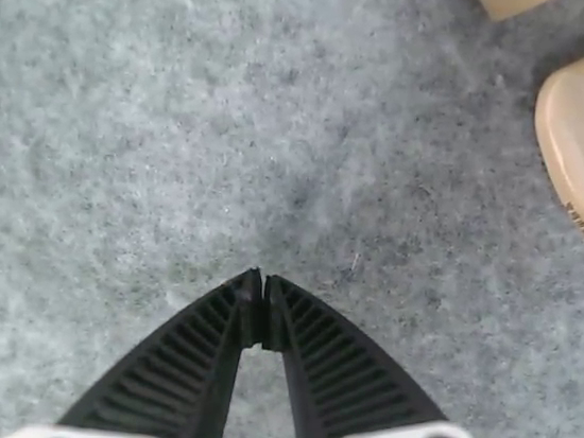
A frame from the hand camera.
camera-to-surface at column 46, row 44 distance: 0.139 m
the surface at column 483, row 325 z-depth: 0.151 m
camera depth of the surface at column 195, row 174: 0.144 m
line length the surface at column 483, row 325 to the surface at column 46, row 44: 0.156 m
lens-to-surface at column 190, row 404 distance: 0.087 m
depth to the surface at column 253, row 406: 0.147 m
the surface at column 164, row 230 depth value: 0.145 m
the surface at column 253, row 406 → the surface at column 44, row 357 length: 0.064 m
